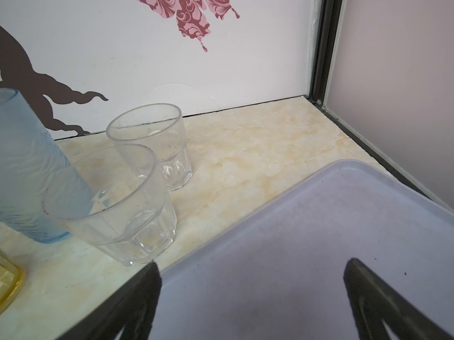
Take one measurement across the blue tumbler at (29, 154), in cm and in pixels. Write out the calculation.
Actual span ≈ 13.1 cm
Endpoints: (29, 106), (29, 237)
Apparent span = 237 − 106 = 131 px
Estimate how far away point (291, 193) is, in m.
0.240
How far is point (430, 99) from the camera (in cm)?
26.4
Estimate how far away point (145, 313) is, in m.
0.082
